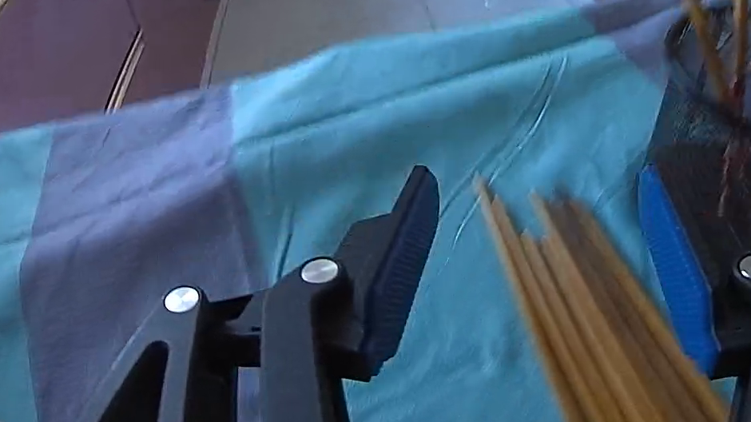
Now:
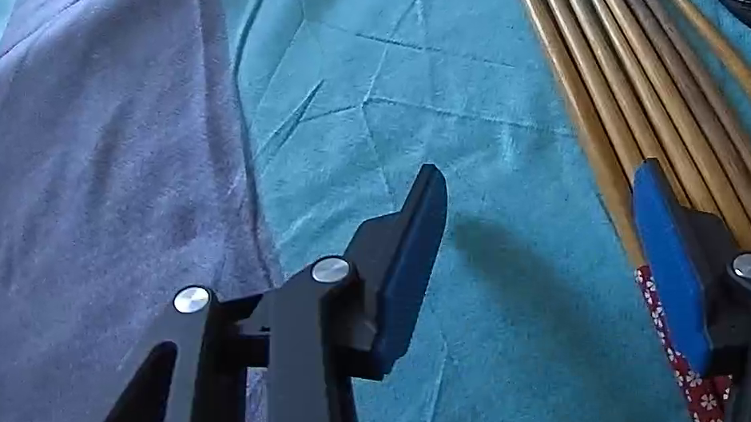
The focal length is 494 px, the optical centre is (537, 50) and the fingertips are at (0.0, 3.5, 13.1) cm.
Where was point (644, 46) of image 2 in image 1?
[584, 289]
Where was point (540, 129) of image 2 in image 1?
[511, 345]
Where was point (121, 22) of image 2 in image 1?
[168, 240]
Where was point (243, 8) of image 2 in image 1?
[278, 238]
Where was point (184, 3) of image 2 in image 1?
[224, 234]
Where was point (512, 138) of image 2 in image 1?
[491, 353]
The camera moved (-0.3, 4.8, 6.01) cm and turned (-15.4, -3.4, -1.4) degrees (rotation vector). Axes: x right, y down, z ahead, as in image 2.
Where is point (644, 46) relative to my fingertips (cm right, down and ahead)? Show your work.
Same point in image 1: (584, 289)
Lens distortion: too large to triangulate
Depth ≈ 15.8 cm
Right of the camera = (x - centre x) · depth / focal length = (644 - 537) · 15.8 / 494 = 3.4 cm
Down from the camera = (y - centre y) · depth / focal length = (46 - 50) · 15.8 / 494 = -0.1 cm
From the fingertips = (right, down, depth) - fingertips = (3.4, -0.1, 15.8) - (0.0, 3.5, 13.1) = (3.4, -3.6, 2.7) cm
Between the fingers? no
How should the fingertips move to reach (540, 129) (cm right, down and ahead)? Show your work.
Same point in image 1: (511, 345)
Lens distortion: too large to triangulate
Depth ≈ 14.2 cm
Right of the camera = (x - centre x) · depth / focal length = (540 - 537) · 14.2 / 494 = 0.1 cm
Down from the camera = (y - centre y) · depth / focal length = (129 - 50) · 14.2 / 494 = 2.3 cm
From the fingertips = (right, down, depth) - fingertips = (0.1, 2.3, 14.2) - (0.0, 3.5, 13.1) = (0.1, -1.2, 1.1) cm
Between the fingers? maybe
